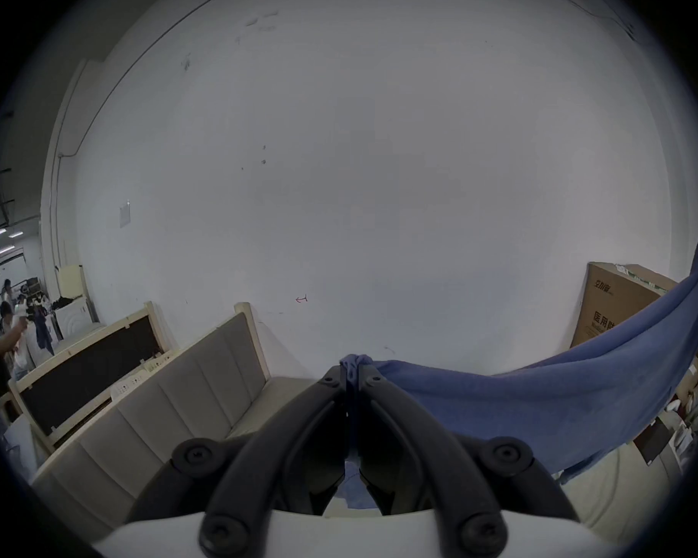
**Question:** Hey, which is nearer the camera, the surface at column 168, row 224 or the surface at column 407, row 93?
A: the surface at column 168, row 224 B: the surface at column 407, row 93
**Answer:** B: the surface at column 407, row 93

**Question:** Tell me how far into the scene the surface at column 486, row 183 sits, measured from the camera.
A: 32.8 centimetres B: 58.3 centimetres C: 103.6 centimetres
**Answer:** B: 58.3 centimetres

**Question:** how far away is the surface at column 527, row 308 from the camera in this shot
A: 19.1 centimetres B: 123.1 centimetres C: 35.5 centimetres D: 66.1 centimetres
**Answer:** D: 66.1 centimetres

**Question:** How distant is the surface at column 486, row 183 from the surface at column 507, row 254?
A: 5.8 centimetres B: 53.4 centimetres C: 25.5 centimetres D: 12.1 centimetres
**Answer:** C: 25.5 centimetres

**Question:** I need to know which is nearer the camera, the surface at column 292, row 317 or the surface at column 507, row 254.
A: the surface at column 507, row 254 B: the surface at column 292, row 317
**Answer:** A: the surface at column 507, row 254

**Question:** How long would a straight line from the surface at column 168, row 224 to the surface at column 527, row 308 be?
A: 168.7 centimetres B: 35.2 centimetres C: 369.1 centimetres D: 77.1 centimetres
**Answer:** A: 168.7 centimetres

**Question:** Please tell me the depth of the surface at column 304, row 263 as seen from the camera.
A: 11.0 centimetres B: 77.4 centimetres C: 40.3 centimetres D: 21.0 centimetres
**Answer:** B: 77.4 centimetres

